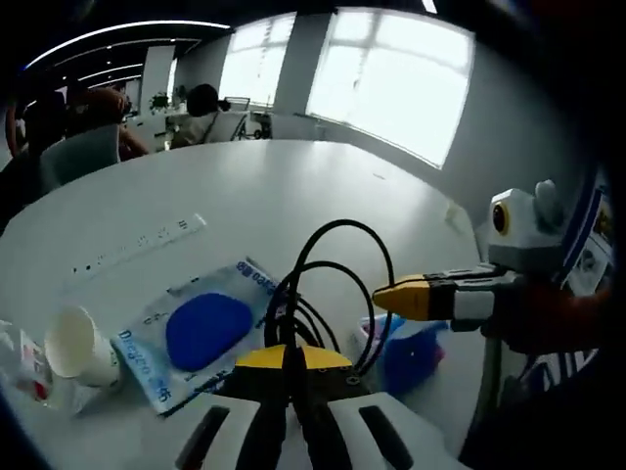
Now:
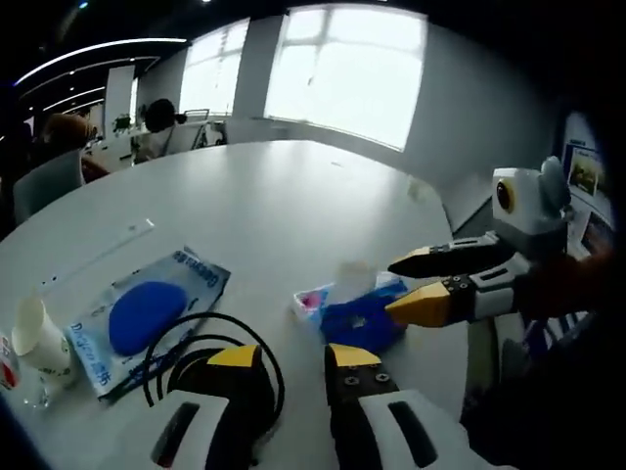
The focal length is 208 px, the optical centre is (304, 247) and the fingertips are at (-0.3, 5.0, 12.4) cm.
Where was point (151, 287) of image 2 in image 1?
[213, 299]
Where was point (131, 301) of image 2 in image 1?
[192, 312]
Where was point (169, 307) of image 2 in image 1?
[236, 325]
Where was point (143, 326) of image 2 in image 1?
[207, 342]
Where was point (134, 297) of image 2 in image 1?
[195, 308]
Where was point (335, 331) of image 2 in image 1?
[390, 363]
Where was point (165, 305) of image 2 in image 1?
[231, 322]
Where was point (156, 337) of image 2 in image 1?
[220, 354]
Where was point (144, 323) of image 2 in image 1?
[208, 339]
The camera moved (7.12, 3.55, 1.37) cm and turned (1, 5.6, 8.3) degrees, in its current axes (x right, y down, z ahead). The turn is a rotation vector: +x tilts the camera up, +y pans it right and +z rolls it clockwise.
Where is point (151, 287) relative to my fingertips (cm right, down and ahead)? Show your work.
In image 1: (213, 299)
Lens distortion: too large to triangulate
Estimated depth ≈ 21.1 cm
Right of the camera ≈ -19.9 cm
Down from the camera ≈ 5.2 cm
From the fingertips = (right, down, depth) − fingertips = (-19.9, 5.2, 21.1) − (-0.3, 5.0, 12.4) = (-19.6, 0.2, 8.7) cm
Between the fingers? no
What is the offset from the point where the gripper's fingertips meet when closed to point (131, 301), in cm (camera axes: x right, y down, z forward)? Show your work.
In image 1: (192, 312)
Lens distortion: too large to triangulate
Estimated depth ≈ 18.6 cm
Right of the camera ≈ -21.8 cm
Down from the camera ≈ 6.8 cm
From the fingertips = (right, down, depth) − fingertips = (-21.8, 6.8, 18.6) − (-0.3, 5.0, 12.4) = (-21.5, 1.8, 6.2) cm
Between the fingers? no
